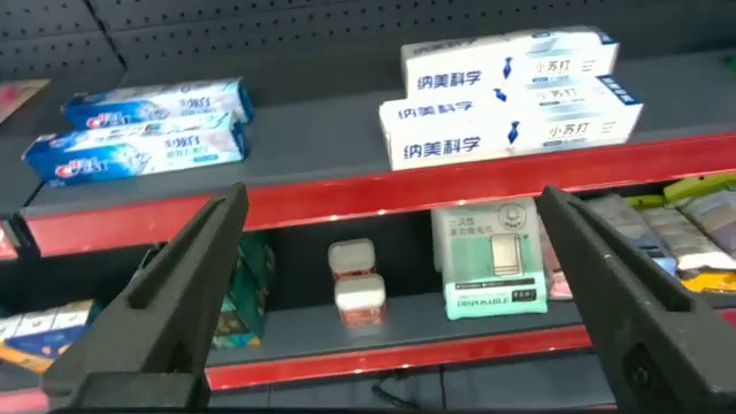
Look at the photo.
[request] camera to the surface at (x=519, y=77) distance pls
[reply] 15.6 in
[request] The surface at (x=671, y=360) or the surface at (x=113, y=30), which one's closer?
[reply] the surface at (x=671, y=360)
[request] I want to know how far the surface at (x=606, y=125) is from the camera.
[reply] 12.9 in
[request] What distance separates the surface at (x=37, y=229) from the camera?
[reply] 13.6 in
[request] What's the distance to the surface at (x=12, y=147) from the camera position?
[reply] 16.1 in
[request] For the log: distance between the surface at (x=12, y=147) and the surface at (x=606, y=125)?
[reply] 24.0 in
